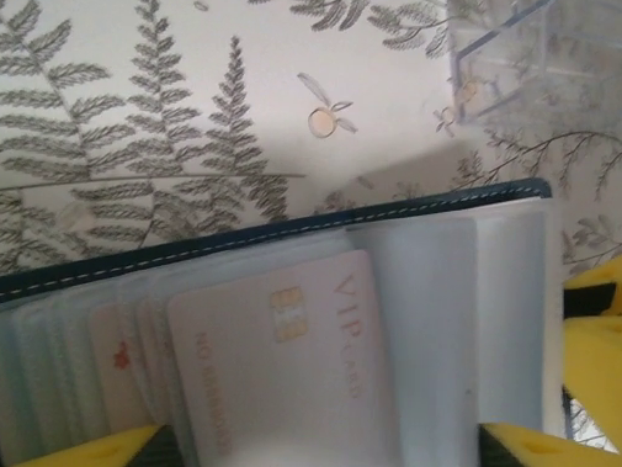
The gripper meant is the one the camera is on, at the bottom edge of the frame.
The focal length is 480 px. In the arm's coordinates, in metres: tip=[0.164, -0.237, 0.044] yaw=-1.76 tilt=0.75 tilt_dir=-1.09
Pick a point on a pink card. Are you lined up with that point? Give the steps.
Pink card: at (286, 406)
Spot straight below the gripper: (293, 431)
Error right in the image ≈ -0.001 m
Error up in the image ≈ 0.006 m
Image right, in the arm's axes = (cos(yaw), sin(yaw)) = (cos(-1.76), sin(-1.76)) = (-0.188, -0.982)
Image up, in the arm's axes = (-sin(yaw), cos(yaw)) = (0.982, -0.188)
Move = error right × image right + error up × image up = -0.001 × (-0.188, -0.982) + 0.006 × (0.982, -0.188) = (0.006, 0.000) m
Target = tip + move = (0.164, -0.237) + (0.006, 0.000) = (0.170, -0.237) m
Length of the move = √(0.006² + 0.000²) = 0.006 m
Lined up (within 0.02 m)? 0.006 < 0.02, so yes
